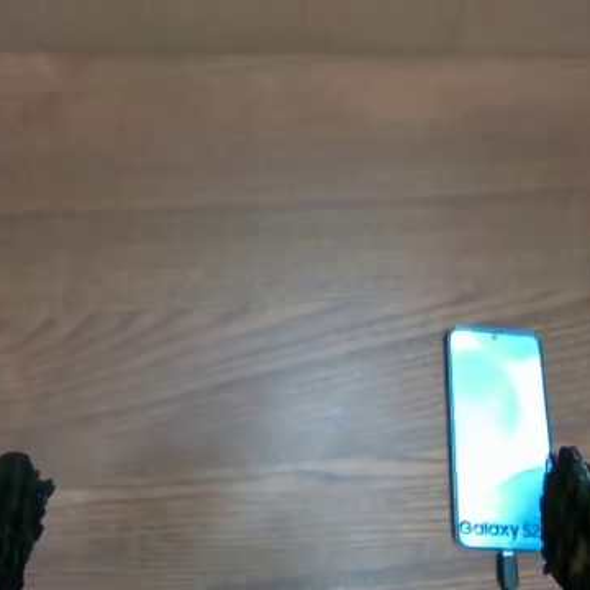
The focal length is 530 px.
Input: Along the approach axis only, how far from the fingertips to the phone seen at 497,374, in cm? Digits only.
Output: 26.9
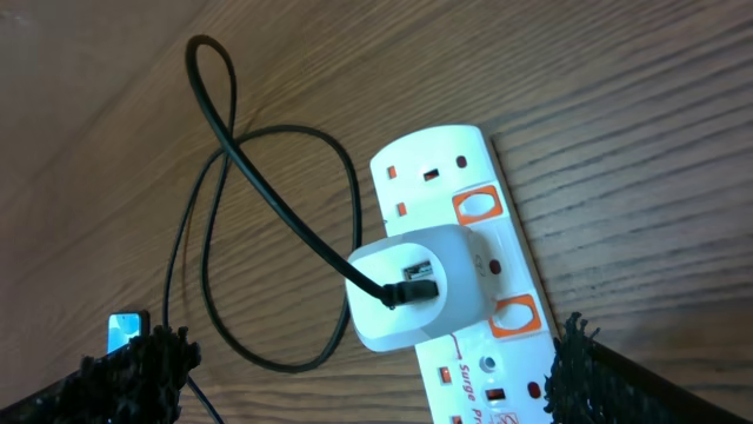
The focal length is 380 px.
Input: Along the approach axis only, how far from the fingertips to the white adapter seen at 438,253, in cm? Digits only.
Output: 6.6
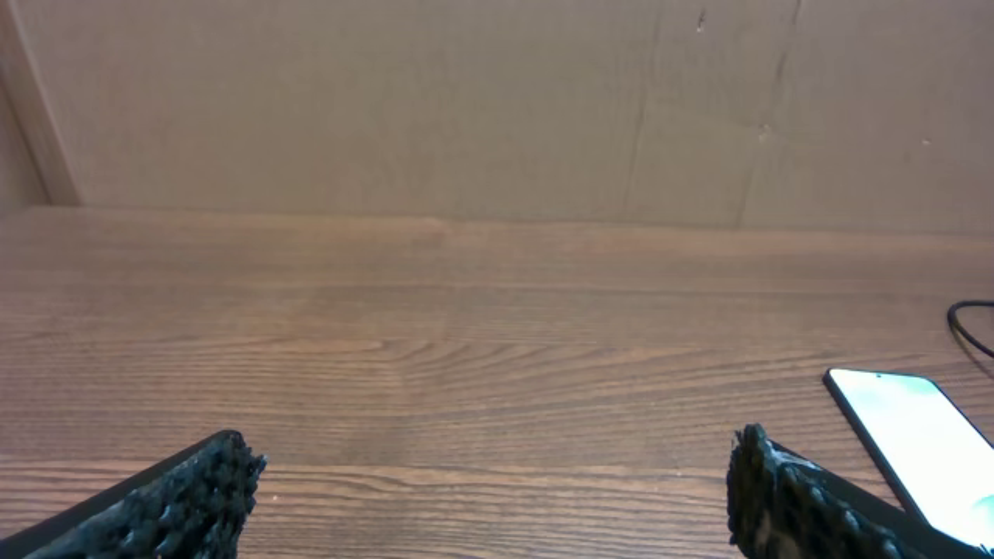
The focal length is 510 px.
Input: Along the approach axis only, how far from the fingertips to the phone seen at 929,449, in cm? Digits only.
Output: 16.5
